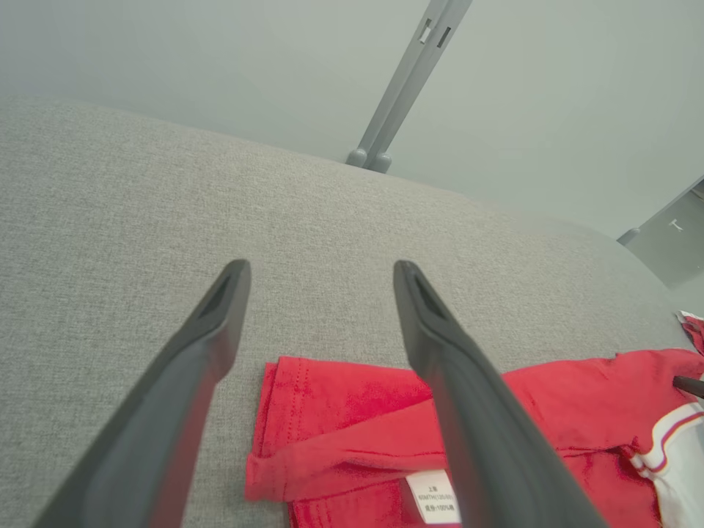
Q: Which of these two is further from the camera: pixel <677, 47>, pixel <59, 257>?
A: Pixel <677, 47>
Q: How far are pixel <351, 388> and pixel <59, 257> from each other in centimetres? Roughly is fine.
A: 19 cm
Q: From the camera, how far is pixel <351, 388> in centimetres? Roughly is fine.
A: 21 cm
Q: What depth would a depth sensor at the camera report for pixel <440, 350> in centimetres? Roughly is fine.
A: 8 cm
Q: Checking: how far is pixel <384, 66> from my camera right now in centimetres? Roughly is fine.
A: 64 cm
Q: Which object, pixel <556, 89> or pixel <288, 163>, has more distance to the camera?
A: Pixel <556, 89>
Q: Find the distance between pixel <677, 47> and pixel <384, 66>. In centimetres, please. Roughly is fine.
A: 61 cm
